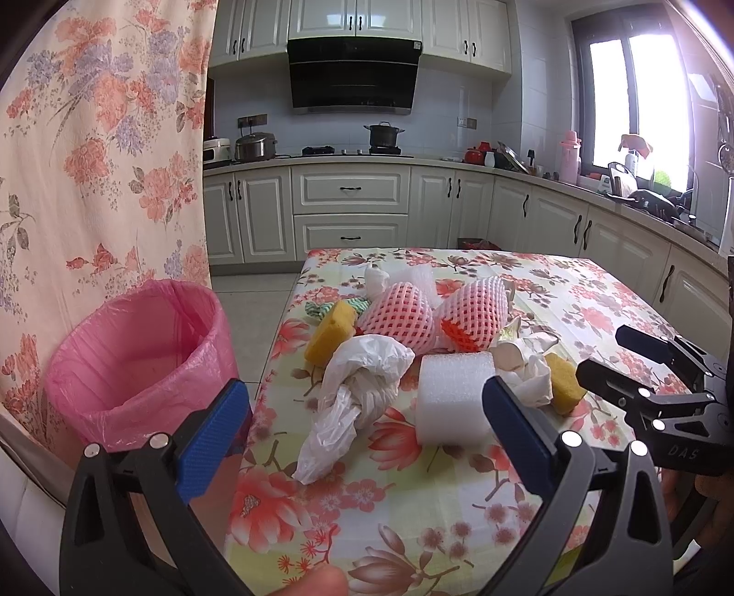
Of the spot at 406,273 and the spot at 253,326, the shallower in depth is the spot at 406,273.
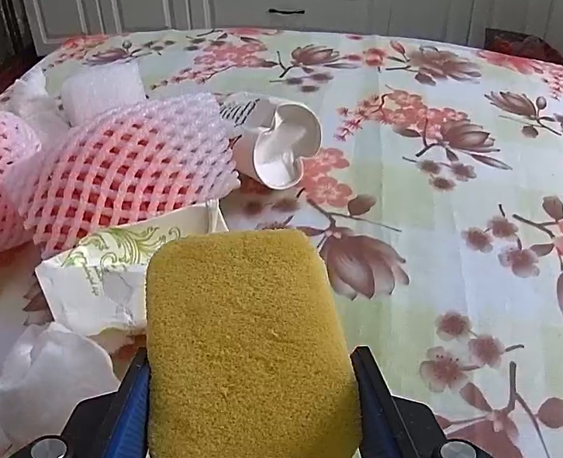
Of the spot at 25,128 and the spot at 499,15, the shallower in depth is the spot at 25,128.
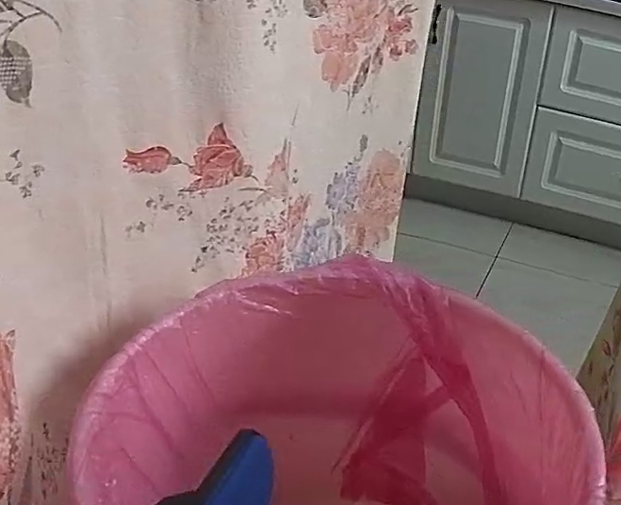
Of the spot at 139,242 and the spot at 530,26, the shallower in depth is the spot at 139,242.
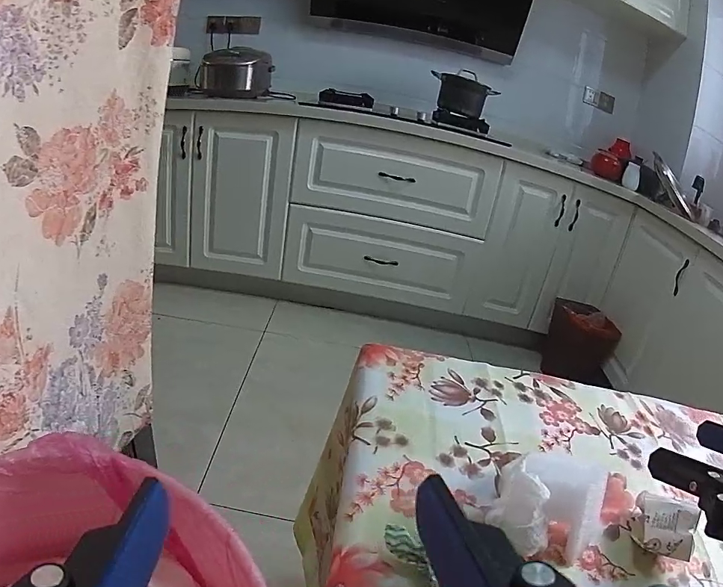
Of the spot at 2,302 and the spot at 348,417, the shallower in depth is the spot at 2,302.
